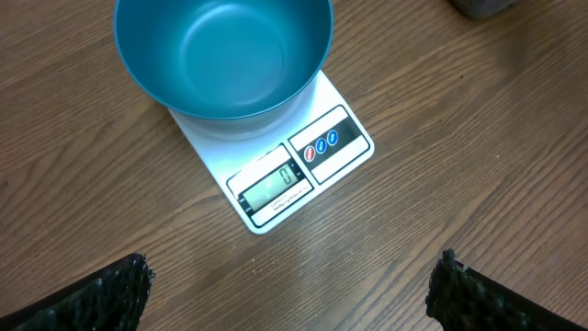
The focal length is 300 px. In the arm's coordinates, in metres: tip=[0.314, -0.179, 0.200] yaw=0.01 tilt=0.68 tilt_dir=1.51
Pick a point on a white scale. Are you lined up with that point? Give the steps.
White scale: pixel (274, 165)
Where the gripper would land, going straight down: (282, 246)
Error right in the picture ~ -0.009 m
Error up in the picture ~ 0.076 m
Picture right, in the arm's axes = (cos(yaw), sin(yaw)) = (cos(0.01), sin(0.01)) = (1.000, 0.010)
Picture up, in the arm's axes = (-sin(yaw), cos(yaw)) = (-0.010, 1.000)
Move = error right * picture right + error up * picture up = -0.009 * (1.000, 0.010) + 0.076 * (-0.010, 1.000) = (-0.010, 0.076) m
Goal = tip + move = (0.314, -0.179) + (-0.010, 0.076) = (0.304, -0.103) m
Distance to move = sqrt((-0.010)**2 + 0.076**2) = 0.077 m
Lined up (within 0.02 m)? 0.077 >= 0.02, so no
